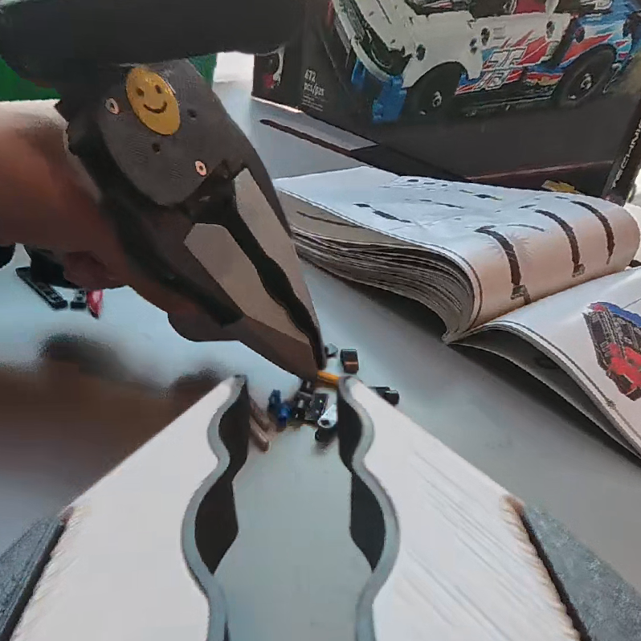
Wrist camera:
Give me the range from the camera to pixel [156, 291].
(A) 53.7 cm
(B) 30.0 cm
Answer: (B) 30.0 cm
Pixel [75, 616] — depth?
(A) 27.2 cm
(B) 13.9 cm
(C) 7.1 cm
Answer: (C) 7.1 cm
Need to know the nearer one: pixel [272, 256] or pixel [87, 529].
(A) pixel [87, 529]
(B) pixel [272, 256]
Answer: (A) pixel [87, 529]
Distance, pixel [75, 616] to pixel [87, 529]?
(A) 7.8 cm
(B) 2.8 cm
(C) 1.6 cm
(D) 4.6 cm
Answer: (C) 1.6 cm
